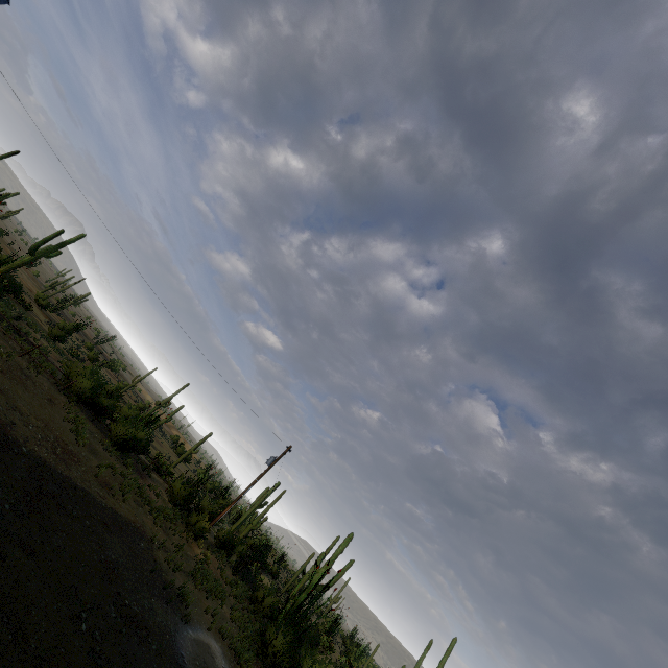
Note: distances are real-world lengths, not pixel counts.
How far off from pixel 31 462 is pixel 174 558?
25.8 feet

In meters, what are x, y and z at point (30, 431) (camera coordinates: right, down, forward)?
(-10.32, 3.32, 11.37)

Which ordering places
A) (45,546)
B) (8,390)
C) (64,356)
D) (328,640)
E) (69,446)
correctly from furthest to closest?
(328,640) > (64,356) > (69,446) > (8,390) > (45,546)

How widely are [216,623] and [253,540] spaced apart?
37442 mm

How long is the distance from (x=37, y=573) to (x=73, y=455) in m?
8.11

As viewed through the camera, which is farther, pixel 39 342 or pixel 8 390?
pixel 39 342

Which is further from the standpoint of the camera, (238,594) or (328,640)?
(328,640)

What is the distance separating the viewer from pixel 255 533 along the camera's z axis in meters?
78.1

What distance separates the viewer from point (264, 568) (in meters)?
45.1

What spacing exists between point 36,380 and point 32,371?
1.59 feet

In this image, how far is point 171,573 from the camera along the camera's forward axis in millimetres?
13797

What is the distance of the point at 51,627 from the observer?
238 inches

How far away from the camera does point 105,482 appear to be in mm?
14617

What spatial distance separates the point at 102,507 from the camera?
12281 millimetres

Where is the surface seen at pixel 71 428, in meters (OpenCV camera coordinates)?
(-11.80, 4.24, 15.01)

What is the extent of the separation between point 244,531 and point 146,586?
81.5 feet

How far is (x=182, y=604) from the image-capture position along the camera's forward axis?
1234 centimetres

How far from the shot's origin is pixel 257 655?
15594 millimetres

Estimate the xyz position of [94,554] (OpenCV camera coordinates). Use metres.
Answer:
(-6.59, 6.08, 9.20)

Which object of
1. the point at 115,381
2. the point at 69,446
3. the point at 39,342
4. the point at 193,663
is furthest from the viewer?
the point at 115,381

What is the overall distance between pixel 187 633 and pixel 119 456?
11586 mm

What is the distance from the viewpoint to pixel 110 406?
68.2ft
